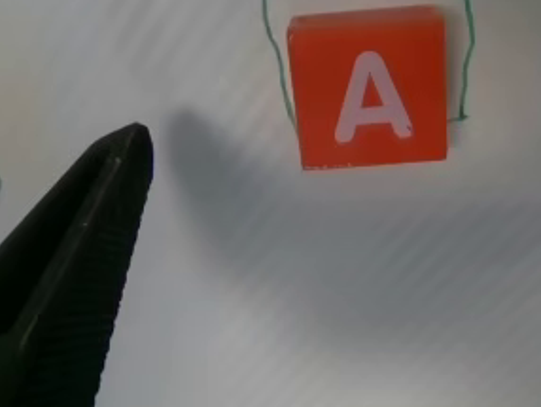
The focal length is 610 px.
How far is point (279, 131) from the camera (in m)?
0.137
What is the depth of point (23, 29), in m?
0.129
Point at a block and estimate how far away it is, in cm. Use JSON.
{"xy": [371, 86], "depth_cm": 11.8}
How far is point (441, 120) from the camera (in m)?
0.121
